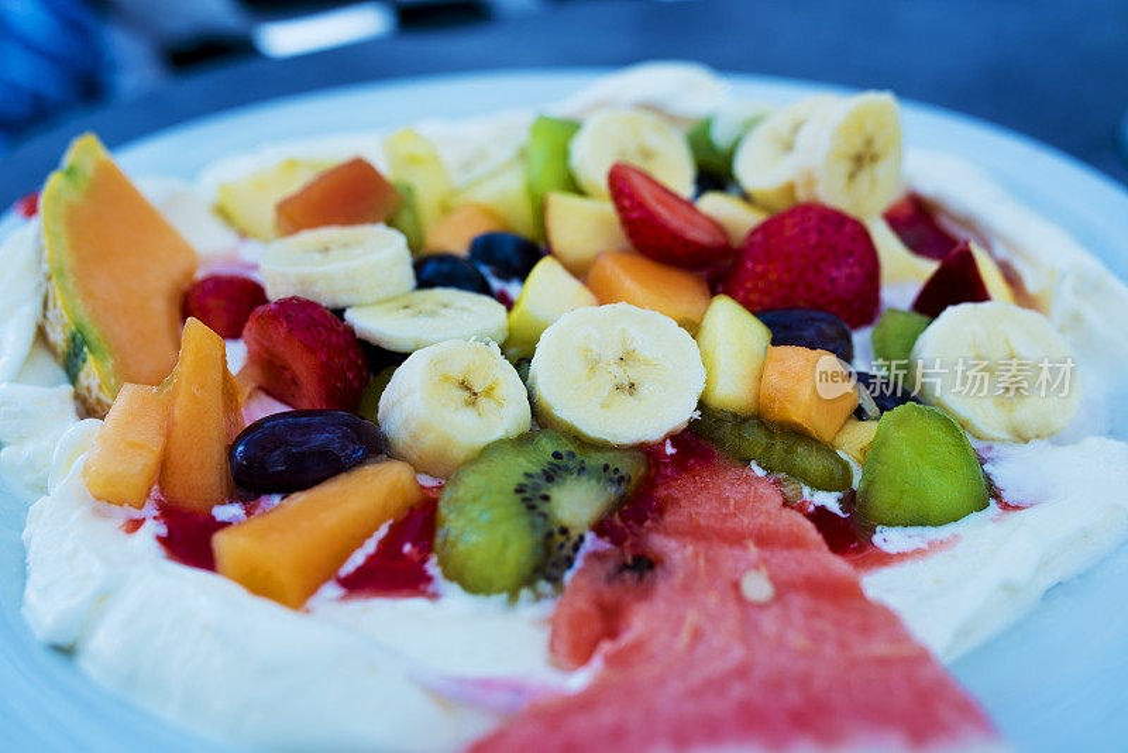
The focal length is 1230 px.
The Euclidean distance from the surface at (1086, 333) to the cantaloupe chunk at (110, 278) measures 20 cm.
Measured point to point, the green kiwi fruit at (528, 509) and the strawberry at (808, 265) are 9 cm apart.
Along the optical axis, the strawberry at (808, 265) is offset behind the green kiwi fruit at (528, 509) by 6 cm.
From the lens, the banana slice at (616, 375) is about 21 cm away.
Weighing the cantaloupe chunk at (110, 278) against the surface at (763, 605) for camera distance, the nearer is the surface at (763, 605).
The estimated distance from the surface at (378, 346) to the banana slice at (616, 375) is 5 cm.
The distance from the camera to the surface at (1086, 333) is 25 cm.
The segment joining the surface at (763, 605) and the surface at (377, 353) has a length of 9 cm.
